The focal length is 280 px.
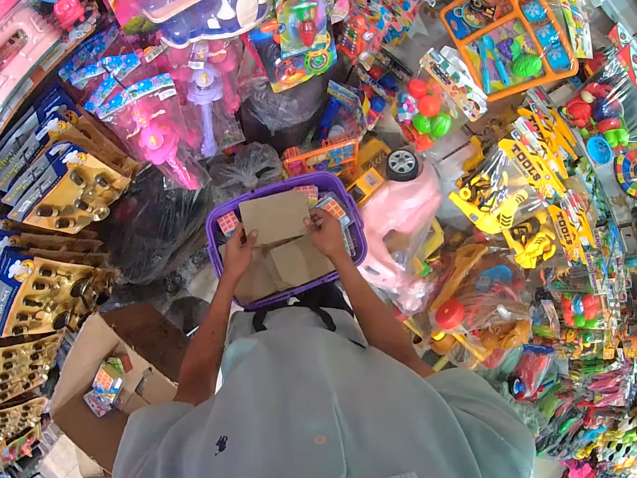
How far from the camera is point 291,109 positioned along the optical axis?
2.966 feet

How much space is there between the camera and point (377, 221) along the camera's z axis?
3.645 feet

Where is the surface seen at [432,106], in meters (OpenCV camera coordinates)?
(0.306, -0.349, 0.653)

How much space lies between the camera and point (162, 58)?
406 millimetres

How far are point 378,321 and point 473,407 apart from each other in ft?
0.952

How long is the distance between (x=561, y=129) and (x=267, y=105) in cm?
98.1

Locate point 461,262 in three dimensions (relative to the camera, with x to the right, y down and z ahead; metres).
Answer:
(0.695, 0.121, 1.253)

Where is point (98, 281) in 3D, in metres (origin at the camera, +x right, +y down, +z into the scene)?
(-0.649, 0.133, 0.647)

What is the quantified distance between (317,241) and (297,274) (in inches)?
4.37

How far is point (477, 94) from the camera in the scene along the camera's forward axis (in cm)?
53.6

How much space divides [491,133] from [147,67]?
94.4 cm

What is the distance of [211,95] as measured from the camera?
1.622 feet

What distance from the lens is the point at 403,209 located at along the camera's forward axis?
3.649 feet

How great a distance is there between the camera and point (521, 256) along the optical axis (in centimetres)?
78.7

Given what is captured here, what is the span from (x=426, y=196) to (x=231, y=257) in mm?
831

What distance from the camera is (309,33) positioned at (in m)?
0.479

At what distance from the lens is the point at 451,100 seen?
604 mm

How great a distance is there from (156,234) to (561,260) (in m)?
1.514
